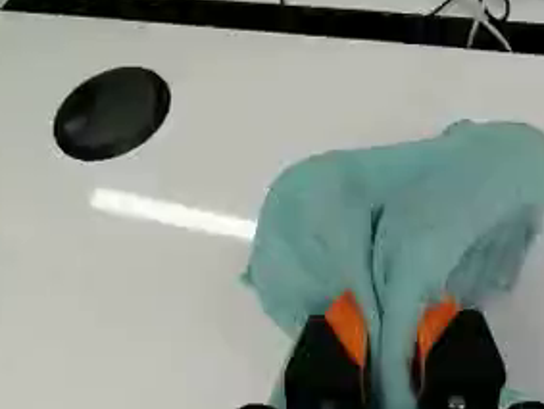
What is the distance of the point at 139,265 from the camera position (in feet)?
1.05

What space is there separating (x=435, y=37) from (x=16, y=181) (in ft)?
1.09

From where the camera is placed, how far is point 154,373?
0.920ft

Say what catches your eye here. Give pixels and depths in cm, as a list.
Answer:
- black round cap [112, 114]: 39.2 cm
- green towel [410, 204]: 14.5 cm

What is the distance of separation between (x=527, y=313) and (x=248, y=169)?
0.667 ft

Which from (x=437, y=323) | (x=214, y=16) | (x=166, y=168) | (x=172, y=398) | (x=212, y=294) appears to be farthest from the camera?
(x=214, y=16)

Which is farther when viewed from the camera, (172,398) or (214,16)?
(214,16)

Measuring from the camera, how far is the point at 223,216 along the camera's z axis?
1.044ft

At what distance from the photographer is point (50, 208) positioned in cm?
36.4

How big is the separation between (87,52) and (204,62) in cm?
10.8

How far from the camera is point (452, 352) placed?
110 mm

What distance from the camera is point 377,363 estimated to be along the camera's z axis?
12.4 centimetres

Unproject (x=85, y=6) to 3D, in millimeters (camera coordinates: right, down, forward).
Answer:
(-163, -180, 479)

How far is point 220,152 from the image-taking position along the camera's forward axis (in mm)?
346

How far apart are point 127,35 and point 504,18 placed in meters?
0.31

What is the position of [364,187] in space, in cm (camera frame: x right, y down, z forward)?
(3.2, -0.6, 15.7)

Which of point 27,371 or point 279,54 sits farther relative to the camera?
point 279,54

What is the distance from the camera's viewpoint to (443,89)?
0.32m
